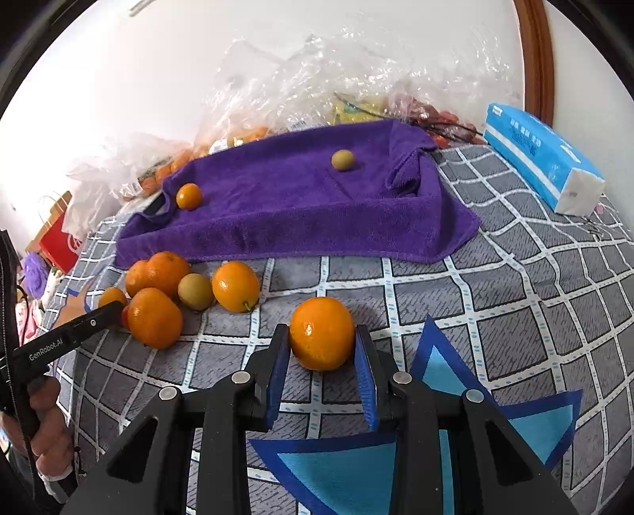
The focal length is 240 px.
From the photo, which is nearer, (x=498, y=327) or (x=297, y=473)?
(x=297, y=473)

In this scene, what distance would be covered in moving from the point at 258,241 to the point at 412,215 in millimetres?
109

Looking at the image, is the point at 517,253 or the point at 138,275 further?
the point at 138,275

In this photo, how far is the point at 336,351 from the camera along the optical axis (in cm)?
10.4

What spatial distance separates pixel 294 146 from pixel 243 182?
0.286ft

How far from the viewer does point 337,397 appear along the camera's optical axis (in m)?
0.11

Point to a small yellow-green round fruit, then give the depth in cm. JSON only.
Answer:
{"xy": [343, 159], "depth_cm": 24.1}

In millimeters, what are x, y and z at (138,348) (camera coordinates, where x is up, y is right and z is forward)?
(-63, -147, 149)

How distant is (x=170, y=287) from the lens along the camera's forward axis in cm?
16.0

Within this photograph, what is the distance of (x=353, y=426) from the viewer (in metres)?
0.10

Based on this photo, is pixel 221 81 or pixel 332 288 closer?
pixel 332 288

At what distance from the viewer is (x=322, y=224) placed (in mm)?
159

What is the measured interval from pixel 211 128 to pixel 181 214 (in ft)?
0.74

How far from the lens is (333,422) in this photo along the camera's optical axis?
0.325ft

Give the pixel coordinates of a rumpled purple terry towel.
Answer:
(301, 206)

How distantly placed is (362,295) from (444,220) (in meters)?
0.08

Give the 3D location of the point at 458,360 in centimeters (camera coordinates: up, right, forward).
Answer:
(-4.5, 6.8, 10.3)

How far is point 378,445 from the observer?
0.08 meters

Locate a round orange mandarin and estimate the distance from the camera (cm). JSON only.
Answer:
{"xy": [322, 334], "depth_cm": 10.3}

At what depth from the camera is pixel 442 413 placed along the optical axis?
60mm
